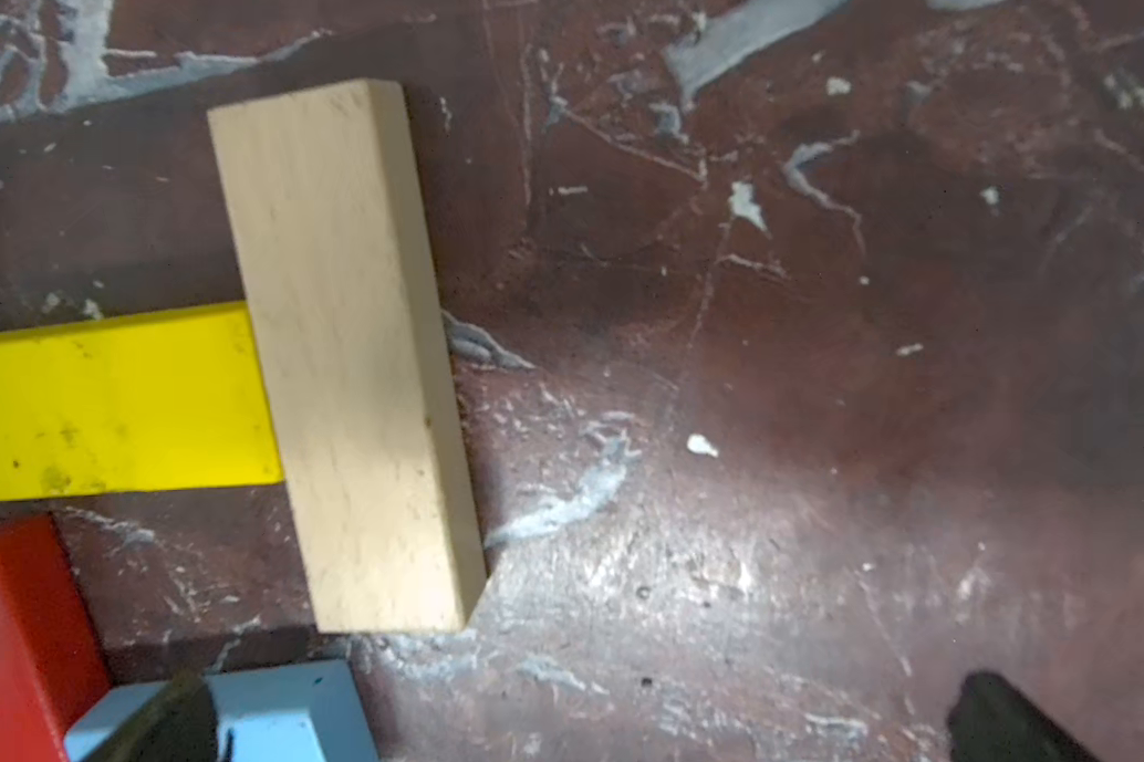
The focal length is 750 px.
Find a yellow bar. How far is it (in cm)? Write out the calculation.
Pixel: (100, 405)
Edge pixels: (57, 326), (79, 494)
Size in the image = √((79 - 57)² + (494 - 326)²) = 169 px
Physical size ≈ 3.1 cm
Depth = focal length · physical size / size in the image = 750 · 3.1 / 169 = 13.8 cm
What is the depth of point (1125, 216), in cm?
11.2
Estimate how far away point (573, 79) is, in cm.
12.5
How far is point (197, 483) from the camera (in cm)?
13.8
